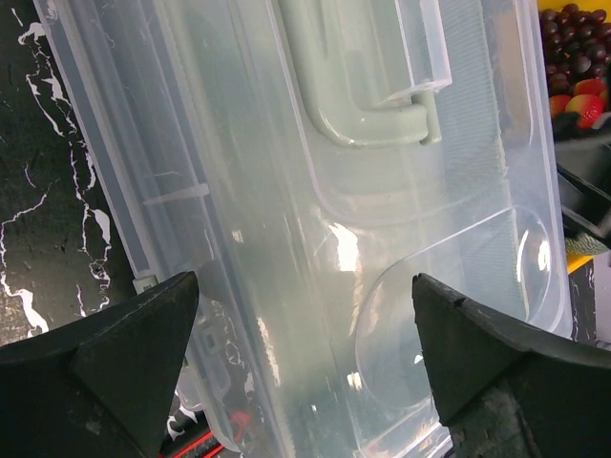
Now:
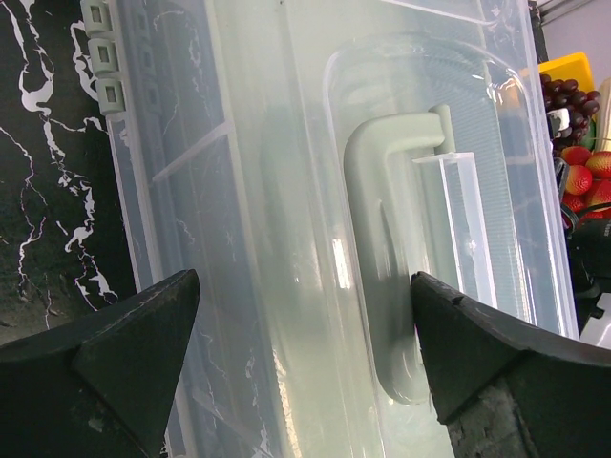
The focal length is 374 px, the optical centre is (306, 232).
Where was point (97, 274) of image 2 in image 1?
[52, 77]
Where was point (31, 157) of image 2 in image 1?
out of view
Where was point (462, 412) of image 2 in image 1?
on the gripper
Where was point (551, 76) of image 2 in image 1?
[578, 6]
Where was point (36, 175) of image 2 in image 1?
out of view
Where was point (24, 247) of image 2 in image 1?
out of view
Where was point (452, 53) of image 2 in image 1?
out of view
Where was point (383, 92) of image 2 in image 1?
out of view
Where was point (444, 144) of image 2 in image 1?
out of view
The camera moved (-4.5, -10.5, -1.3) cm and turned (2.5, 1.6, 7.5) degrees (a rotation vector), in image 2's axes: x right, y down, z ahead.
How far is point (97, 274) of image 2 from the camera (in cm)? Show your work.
Same point in image 1: (52, 77)
Lens distortion: small
With the camera's turn undone = (52, 77) rotated by (-2.5, -1.6, -7.5) degrees = (23, 128)
Disparity in y = 128 - 274 = -146 px
Pixels from centre = 128 - 232 = -104 px
Depth = (focal length * move down - pixels from centre * move ahead) / disparity = (374 * (-10.5) - (-104) * (-1.3)) / (-146) = (-3927 - 135.2) / (-146) = -4062.2 / (-146) = 27.8 cm
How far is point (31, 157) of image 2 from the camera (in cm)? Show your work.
Same point in image 1: out of view, so can't triangulate
Depth: about 25.6 cm
